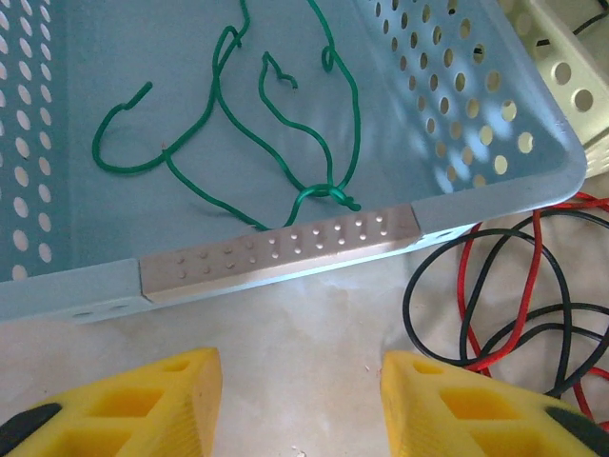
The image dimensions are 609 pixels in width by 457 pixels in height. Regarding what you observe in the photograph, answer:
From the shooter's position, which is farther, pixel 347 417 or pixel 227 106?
pixel 227 106

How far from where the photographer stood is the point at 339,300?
0.184 m

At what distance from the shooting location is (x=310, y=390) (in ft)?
0.550

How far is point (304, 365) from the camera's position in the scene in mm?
172

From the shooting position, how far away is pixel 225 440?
158mm

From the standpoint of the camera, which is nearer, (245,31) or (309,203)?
(309,203)

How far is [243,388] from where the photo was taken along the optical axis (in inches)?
6.55

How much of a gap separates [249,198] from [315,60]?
0.105 metres

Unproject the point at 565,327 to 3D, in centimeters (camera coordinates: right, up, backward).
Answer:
(12.9, -4.7, -17.9)

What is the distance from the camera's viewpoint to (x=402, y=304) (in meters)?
0.179

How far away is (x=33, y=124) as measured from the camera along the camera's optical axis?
17.4 centimetres

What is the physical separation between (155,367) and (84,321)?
109 mm

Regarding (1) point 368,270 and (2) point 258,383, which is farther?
(1) point 368,270

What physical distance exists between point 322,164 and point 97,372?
150mm

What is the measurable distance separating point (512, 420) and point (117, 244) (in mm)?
177

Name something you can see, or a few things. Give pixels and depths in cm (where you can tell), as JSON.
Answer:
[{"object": "dark green cable", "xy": [286, 125]}, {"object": "light blue basket", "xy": [277, 249], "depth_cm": 10.3}]

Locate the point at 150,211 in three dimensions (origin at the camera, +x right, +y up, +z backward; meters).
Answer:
(-0.076, 0.010, -0.192)

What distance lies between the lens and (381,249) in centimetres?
11.2
